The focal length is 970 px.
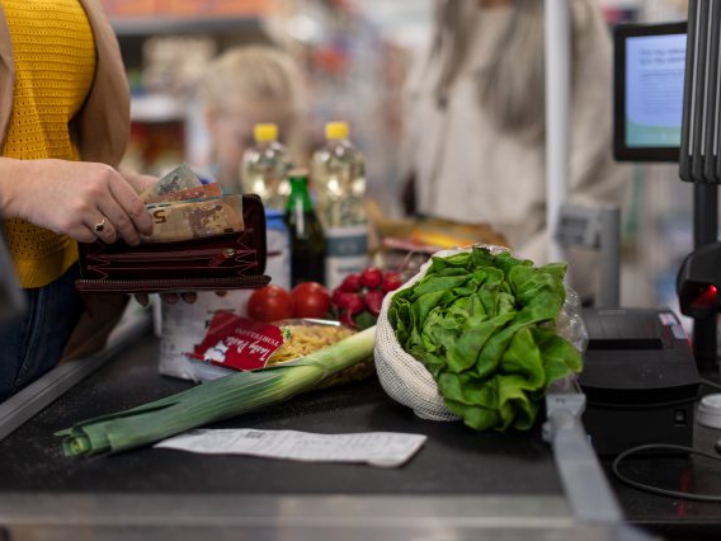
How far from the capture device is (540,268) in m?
1.37

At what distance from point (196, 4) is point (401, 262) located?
11.0 ft

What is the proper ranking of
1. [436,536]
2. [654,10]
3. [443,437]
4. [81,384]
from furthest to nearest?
[654,10], [81,384], [443,437], [436,536]

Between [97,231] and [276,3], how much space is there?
3.96 metres

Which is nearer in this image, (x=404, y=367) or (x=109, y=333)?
(x=404, y=367)

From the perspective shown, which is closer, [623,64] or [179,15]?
[623,64]

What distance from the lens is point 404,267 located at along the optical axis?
2.02m

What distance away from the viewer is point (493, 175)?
10.7 ft

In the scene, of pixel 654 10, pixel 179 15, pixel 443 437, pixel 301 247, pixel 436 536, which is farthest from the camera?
pixel 179 15

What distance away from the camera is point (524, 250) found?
288 cm

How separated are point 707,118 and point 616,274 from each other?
0.77 metres

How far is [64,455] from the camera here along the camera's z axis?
1.20 meters

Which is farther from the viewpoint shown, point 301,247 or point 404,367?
point 301,247

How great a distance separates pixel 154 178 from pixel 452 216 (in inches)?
69.8

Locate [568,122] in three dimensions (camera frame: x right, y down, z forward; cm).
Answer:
(49, -35, 232)

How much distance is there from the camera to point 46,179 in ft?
4.23

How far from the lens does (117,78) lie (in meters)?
1.71

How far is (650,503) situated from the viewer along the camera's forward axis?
1291 millimetres

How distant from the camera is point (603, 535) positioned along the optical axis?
2.99ft

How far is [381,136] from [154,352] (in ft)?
19.3

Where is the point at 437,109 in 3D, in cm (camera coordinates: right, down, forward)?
(27, -57, 346)

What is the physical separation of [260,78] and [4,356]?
7.98 feet

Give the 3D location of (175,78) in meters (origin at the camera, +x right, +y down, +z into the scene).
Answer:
(-0.96, -1.00, 5.06)
